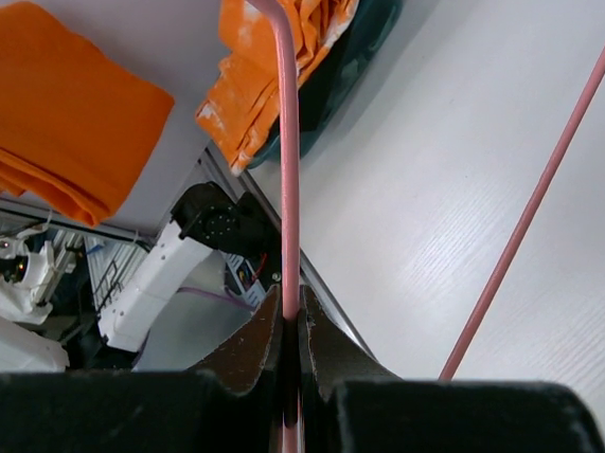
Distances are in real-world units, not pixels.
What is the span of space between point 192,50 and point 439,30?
425mm

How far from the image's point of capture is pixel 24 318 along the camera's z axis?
144.9cm

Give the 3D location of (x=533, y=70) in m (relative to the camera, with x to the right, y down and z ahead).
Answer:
(0.238, -0.161, 0.427)

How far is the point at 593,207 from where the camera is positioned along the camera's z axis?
14.11 inches

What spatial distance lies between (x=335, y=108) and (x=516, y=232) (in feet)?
1.06

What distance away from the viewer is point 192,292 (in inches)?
30.91

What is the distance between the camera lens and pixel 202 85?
2.561 ft

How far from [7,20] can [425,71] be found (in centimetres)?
55.6

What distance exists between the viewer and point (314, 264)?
57.8cm

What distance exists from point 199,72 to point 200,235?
360 mm

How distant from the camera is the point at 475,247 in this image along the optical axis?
424mm

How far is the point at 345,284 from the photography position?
530 mm

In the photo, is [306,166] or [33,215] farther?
[33,215]

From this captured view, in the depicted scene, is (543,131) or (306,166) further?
(306,166)

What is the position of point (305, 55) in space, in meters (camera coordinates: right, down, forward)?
(0.004, -0.211, 0.516)

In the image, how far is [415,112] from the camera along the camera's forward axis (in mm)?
520

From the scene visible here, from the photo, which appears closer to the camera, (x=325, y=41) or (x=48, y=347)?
(x=325, y=41)

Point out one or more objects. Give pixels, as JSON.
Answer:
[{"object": "hanger", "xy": [287, 168]}]
